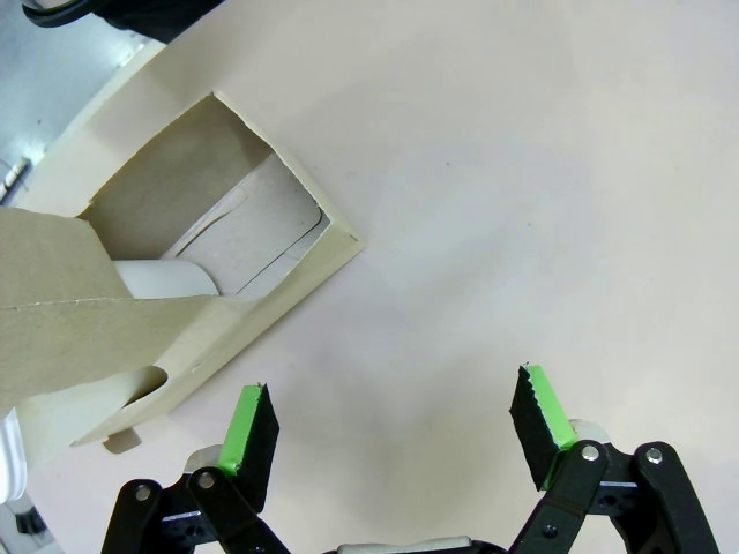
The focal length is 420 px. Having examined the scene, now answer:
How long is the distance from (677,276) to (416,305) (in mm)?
169

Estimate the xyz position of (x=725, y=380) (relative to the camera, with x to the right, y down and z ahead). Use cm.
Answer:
(24.0, 6.5, 20.3)

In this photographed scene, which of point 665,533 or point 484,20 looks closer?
point 665,533

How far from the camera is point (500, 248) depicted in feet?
0.754

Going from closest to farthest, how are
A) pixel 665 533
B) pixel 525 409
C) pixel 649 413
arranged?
pixel 665 533 < pixel 525 409 < pixel 649 413

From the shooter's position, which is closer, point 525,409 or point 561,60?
point 525,409

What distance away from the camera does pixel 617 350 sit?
21.7 cm

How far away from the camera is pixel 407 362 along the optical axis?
23.4cm

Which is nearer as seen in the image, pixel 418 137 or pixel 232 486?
pixel 232 486

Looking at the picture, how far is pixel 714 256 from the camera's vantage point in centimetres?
20.9

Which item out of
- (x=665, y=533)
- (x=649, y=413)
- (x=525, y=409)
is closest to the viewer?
(x=665, y=533)

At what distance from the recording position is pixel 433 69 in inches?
9.47

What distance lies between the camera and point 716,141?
210 millimetres

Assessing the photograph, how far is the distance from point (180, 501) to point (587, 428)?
0.110m

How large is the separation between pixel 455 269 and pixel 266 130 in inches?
5.83

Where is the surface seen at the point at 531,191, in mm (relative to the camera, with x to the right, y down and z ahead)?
(95, -54, 229)

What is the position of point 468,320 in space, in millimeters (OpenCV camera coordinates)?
(56, 21, 230)

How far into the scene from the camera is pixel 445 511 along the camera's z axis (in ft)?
0.740

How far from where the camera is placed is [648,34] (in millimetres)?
220

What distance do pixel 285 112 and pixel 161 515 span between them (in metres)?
0.239

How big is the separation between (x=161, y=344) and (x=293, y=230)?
0.384ft

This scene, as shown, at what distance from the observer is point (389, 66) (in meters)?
0.245

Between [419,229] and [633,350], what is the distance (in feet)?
0.491
